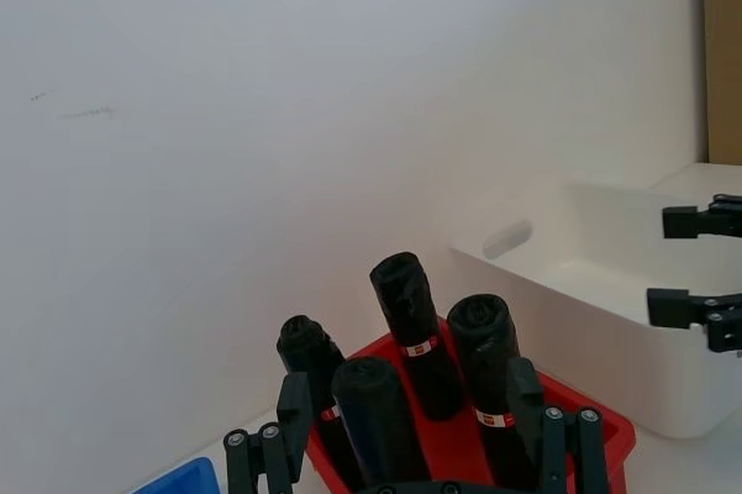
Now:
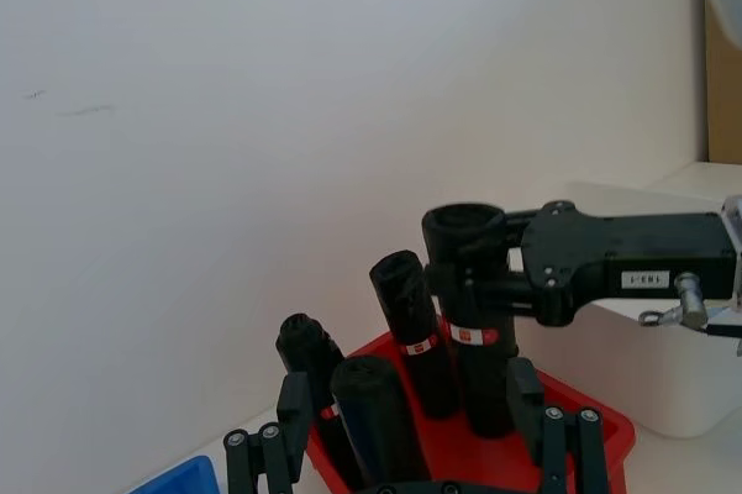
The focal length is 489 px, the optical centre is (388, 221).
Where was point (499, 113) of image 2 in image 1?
[499, 114]
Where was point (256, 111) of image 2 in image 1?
[256, 113]
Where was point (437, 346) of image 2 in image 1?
[437, 347]
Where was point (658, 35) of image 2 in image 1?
[658, 36]
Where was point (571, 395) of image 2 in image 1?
[570, 396]
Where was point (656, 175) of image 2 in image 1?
[656, 176]
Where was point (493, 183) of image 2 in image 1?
[493, 184]
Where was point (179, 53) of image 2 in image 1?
[180, 56]
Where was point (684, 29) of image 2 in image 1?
[684, 30]
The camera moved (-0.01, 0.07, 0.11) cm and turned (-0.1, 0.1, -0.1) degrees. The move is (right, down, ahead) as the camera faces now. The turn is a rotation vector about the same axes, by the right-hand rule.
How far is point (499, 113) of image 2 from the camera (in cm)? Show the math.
Match in image 1: (499, 114)
Lens distortion: small
Without the rotation = (499, 114) rotated by (0.1, -0.1, 0.1) degrees = (498, 113)
Shift in x = 498 - 499 = -1 px, too small to triangulate
Depth: about 61.6 cm
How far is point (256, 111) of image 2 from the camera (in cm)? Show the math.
Match in image 1: (256, 113)
Lens distortion: small
Without the rotation = (256, 113) rotated by (0.1, -0.1, 0.1) degrees = (255, 112)
Shift in x = 255 - 256 = -1 px, too small to triangulate
Depth: about 47.4 cm
